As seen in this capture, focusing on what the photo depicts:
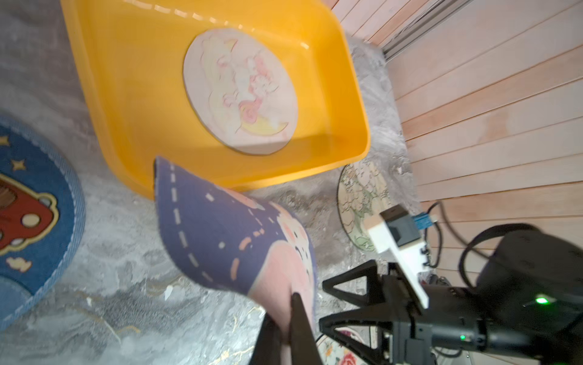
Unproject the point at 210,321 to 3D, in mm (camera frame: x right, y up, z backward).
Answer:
(-87, -144, -232)

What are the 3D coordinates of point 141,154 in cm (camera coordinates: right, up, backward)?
(-15.4, 3.2, -21.7)

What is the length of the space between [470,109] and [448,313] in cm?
54.4

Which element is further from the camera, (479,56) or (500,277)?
(479,56)

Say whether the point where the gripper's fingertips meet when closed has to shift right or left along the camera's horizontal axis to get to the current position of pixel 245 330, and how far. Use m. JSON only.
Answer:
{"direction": "left", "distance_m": 0.051}

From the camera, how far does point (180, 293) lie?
0.221 meters

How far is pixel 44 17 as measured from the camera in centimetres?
19.6

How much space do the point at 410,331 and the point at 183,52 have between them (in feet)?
1.247

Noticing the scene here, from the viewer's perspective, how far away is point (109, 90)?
8.15 inches

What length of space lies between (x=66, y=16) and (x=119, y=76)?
0.075 metres

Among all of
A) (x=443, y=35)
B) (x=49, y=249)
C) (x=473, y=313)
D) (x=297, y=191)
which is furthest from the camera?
(x=443, y=35)

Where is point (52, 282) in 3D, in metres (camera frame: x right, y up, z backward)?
(-0.197, -0.076, -0.171)

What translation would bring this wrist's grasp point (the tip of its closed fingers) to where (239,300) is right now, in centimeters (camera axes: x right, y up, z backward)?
(-5.8, -8.2, -15.9)

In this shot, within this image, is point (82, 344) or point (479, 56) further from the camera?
point (479, 56)

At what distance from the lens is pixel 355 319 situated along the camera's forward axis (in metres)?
0.203

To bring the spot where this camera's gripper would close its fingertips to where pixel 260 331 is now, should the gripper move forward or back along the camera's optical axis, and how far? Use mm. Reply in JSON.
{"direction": "back", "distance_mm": 23}

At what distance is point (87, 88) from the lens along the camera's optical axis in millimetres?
147

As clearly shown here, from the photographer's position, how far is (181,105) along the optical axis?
248mm

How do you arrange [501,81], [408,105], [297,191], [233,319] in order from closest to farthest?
[233,319]
[297,191]
[501,81]
[408,105]

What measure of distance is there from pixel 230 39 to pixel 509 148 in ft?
2.119

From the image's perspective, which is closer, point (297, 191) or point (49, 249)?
point (49, 249)

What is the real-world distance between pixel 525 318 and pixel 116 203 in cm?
36.5

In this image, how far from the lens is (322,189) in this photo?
362 mm

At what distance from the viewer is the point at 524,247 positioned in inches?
6.54

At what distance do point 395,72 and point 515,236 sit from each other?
610 millimetres

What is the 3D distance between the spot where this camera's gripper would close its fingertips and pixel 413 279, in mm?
168

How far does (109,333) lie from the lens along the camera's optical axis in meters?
0.185
